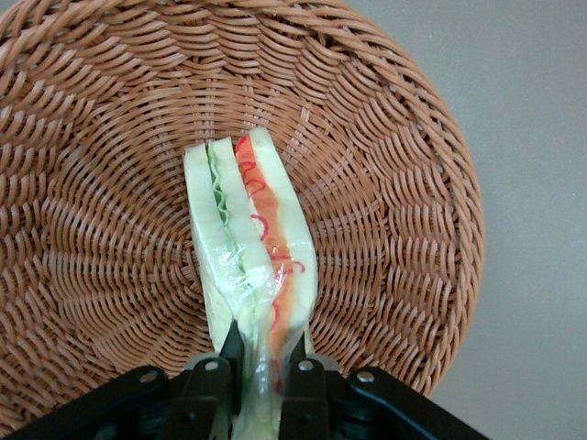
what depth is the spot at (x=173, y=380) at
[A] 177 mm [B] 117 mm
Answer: [B] 117 mm
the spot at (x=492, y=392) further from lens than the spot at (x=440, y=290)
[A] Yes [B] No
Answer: [A] Yes
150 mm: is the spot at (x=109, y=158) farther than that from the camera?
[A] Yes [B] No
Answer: [A] Yes
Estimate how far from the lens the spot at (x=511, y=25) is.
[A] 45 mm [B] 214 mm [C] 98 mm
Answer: [B] 214 mm
